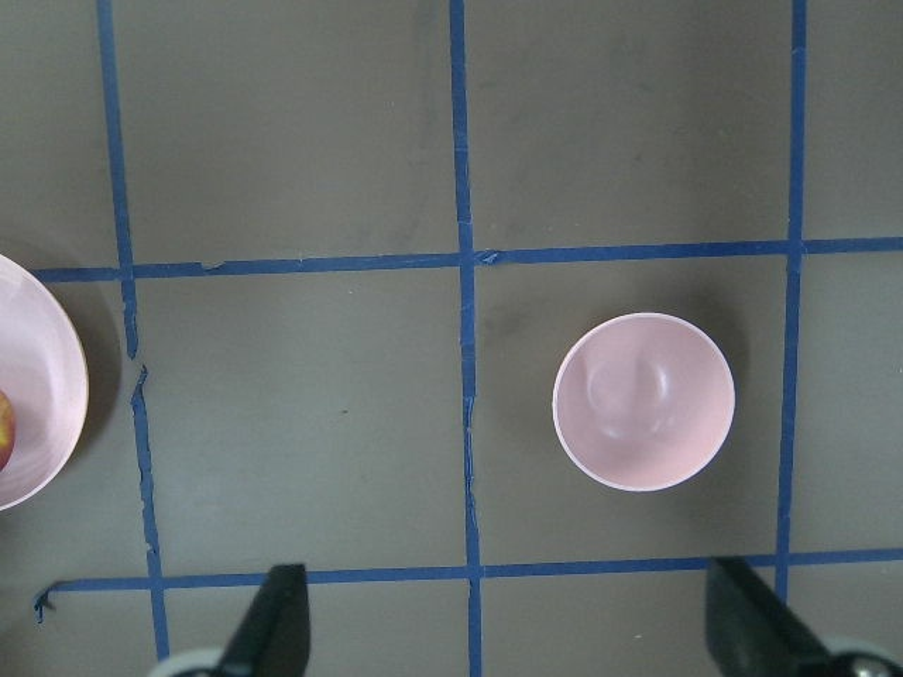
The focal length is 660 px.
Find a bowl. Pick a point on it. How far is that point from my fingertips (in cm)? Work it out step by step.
Where the fingertips would meet: at (503, 576), depth ~ 16.0 cm
Bowl: at (642, 401), depth ~ 47.5 cm
Ahead = object depth - fingertip depth = 47.5 - 16.0 = 31.5 cm
Right of the fingertips ~ 12.5 cm
Down from the fingertips ~ -1.4 cm
Distance = sqrt(ahead**2 + right**2 + down**2) = sqrt(31.5**2 + 12.5**2 + (-1.4)**2) = 33.9 cm
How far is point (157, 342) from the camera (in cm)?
47.0
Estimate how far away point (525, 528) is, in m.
0.493
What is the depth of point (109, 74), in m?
0.445
